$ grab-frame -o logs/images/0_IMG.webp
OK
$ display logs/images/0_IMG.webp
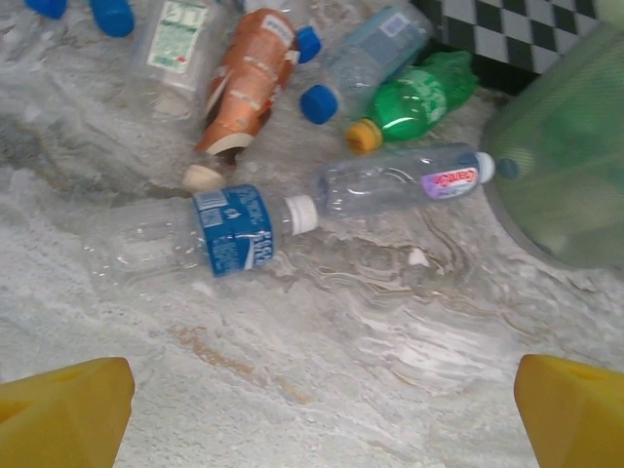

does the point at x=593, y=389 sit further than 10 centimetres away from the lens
No
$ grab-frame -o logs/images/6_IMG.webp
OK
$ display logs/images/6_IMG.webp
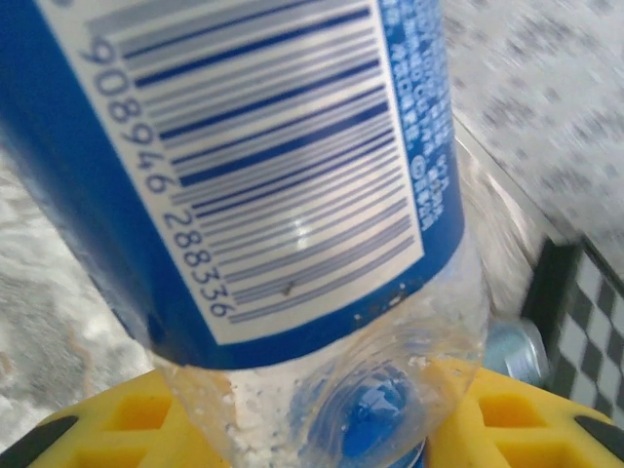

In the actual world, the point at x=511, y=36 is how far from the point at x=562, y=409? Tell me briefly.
Around 36.0 centimetres, point to point.
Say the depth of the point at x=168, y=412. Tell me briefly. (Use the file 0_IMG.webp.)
27.4 centimetres from the camera.
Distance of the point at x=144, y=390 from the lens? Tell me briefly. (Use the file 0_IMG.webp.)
Approximately 27.4 centimetres.
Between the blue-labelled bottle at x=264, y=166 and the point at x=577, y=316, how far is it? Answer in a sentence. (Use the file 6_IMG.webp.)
I'd say 47.1 centimetres.
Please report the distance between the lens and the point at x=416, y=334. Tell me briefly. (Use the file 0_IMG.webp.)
Maybe 34.8 centimetres.
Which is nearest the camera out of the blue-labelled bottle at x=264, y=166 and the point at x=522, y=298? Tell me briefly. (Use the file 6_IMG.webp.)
The blue-labelled bottle at x=264, y=166.
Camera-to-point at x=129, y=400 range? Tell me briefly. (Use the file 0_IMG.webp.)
9.1 centimetres.
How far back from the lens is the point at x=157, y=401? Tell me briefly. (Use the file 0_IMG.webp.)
27.5 centimetres or so.
